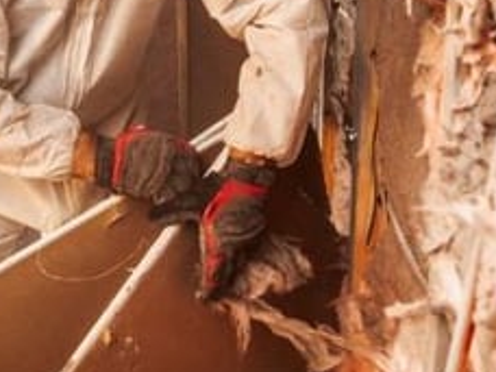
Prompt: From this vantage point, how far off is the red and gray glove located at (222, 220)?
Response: around 128.1 cm

